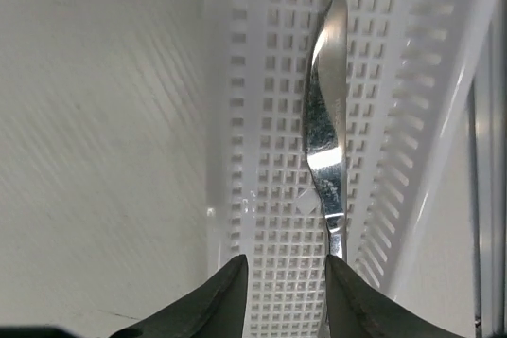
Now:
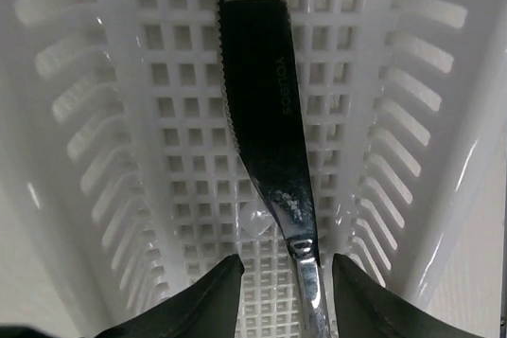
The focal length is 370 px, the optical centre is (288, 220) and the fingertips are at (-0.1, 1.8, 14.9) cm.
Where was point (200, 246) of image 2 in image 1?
[267, 219]
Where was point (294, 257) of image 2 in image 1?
[330, 229]
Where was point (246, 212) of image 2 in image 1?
[301, 195]
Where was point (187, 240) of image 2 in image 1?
[260, 214]
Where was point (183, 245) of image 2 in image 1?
[256, 218]
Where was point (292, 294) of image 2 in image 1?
[322, 265]
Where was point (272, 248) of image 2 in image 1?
[314, 224]
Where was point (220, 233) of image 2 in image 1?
[282, 210]
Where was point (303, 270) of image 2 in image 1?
[334, 238]
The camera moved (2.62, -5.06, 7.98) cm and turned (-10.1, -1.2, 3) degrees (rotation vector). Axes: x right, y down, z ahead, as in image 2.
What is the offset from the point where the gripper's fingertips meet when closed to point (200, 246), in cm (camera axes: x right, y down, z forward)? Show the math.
Match in image 1: (267, 219)
Lens distortion: small
With the camera's turn undone = (267, 219) rotated by (10.1, 1.2, -3) degrees = (273, 154)
Disparity in y = 154 − 246 = -92 px
Pixels from centre = 154 − 220 = -66 px
Depth = (focal length × move down − pixels from centre × move ahead) ÷ disparity = (370 × (-5.06) − (-66) × 7.98) ÷ (-92) = (-1872.2 − (-526.68)) ÷ (-92) = -1345.52 ÷ (-92) = 14.6 cm
Right of the camera = (x − centre x) × depth ÷ focal length = (200 − 288) × 14.6 ÷ 370 = -3.5 cm
Down from the camera = (y − centre y) × depth ÷ focal length = (246 − 220) × 14.6 ÷ 370 = 1.0 cm
Offset = (right, down, depth) − fingertips = (-3.5, 1.0, 14.6) − (-0.1, 1.8, 14.9) = (-3.4, -0.8, -0.3) cm
Between the fingers? maybe
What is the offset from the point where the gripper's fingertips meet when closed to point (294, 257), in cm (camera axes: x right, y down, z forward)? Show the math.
Match in image 1: (330, 229)
Lens distortion: small
With the camera's turn undone = (330, 229) rotated by (10.1, 1.2, -3) degrees = (337, 161)
Disparity in y = 161 − 257 = -96 px
Pixels from centre = 161 − 220 = -59 px
Depth = (focal length × move down − pixels from centre × move ahead) ÷ disparity = (370 × (-5.06) − (-59) × 7.98) ÷ (-96) = (-1872.2 − (-470.82)) ÷ (-96) = -1401.38 ÷ (-96) = 14.6 cm
Right of the camera = (x − centre x) × depth ÷ focal length = (294 − 288) × 14.6 ÷ 370 = 0.2 cm
Down from the camera = (y − centre y) × depth ÷ focal length = (257 − 220) × 14.6 ÷ 370 = 1.5 cm
Offset = (right, down, depth) − fingertips = (0.2, 1.5, 14.6) − (-0.1, 1.8, 14.9) = (0.3, -0.3, -0.3) cm
Between the fingers? yes
